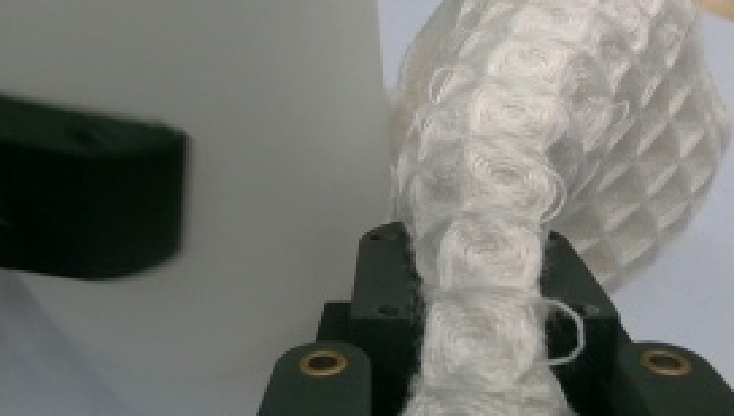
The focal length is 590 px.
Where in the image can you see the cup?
(176,49)

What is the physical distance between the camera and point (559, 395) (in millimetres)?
68

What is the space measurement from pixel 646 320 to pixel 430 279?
0.14m

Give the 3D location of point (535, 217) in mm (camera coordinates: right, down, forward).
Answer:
(24, 1, 82)

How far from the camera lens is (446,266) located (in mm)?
80

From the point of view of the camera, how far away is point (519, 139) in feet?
0.29

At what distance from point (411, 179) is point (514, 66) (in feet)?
0.08

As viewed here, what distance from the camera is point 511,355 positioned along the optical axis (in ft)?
0.23

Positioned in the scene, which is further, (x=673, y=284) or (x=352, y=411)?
(x=673, y=284)

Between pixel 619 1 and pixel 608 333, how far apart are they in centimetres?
7.4

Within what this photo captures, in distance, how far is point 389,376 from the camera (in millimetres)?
78

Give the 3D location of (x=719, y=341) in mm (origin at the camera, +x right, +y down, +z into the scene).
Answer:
(115, 44, 181)

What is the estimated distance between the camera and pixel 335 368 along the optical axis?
0.07m

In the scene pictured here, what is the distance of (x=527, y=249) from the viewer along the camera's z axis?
78mm

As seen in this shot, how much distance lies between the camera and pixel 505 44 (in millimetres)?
101

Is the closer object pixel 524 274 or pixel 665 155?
pixel 524 274

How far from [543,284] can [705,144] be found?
0.09 m

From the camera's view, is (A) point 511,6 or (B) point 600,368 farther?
(A) point 511,6
